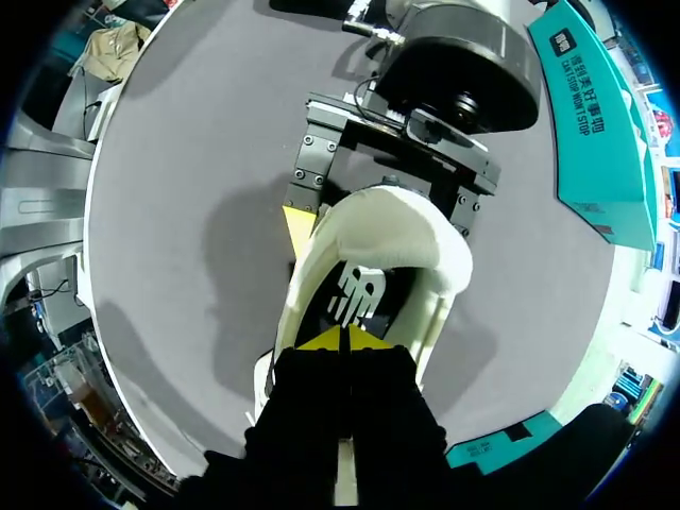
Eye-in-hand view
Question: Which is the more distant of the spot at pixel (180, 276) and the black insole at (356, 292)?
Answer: spot at pixel (180, 276)

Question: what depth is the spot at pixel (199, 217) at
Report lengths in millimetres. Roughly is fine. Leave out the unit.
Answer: 169

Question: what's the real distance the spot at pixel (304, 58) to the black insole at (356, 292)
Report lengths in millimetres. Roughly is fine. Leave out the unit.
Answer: 211

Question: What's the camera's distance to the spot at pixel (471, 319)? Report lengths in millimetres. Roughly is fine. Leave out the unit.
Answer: 193

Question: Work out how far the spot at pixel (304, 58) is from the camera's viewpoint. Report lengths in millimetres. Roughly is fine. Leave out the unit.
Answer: 157

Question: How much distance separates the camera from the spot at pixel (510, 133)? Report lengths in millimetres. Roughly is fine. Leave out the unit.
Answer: 175

